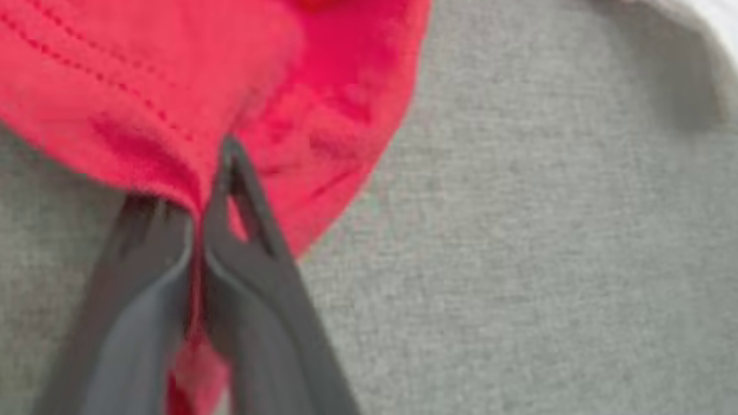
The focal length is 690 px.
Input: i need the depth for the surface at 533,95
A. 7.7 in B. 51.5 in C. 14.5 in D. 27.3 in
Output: A
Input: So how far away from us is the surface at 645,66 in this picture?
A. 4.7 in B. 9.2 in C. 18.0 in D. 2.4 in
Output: B
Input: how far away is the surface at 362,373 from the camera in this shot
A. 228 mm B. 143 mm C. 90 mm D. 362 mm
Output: B
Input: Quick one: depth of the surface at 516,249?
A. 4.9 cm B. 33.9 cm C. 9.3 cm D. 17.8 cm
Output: D
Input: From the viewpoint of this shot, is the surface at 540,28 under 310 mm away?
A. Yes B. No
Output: A
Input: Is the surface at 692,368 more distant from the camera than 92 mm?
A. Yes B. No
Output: A
